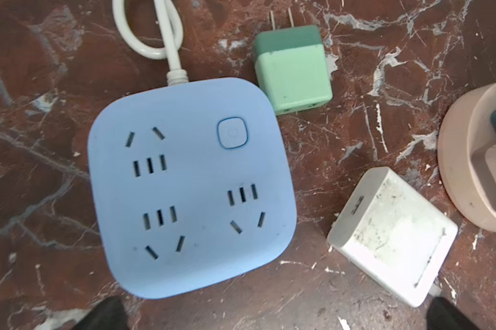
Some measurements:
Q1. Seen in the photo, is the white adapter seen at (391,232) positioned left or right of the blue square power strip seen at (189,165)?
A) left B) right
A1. B

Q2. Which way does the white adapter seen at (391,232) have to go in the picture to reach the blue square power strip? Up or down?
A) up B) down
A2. A

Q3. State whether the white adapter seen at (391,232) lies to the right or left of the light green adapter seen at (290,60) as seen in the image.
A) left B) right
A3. B

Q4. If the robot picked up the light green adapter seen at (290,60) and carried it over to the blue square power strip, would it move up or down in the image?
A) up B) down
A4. B

